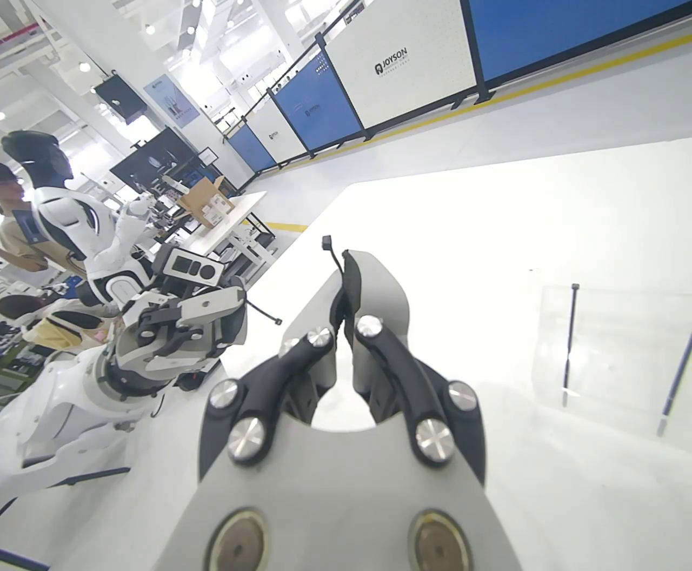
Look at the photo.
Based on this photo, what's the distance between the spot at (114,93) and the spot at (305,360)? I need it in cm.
About 468.9 centimetres.
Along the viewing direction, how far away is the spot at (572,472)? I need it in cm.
About 17.2 centimetres.
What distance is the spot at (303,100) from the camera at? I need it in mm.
About 2731 millimetres.
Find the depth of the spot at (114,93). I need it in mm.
About 2936 millimetres.
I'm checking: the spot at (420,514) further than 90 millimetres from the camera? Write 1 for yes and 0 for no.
0
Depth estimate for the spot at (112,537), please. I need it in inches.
About 45.6 inches.
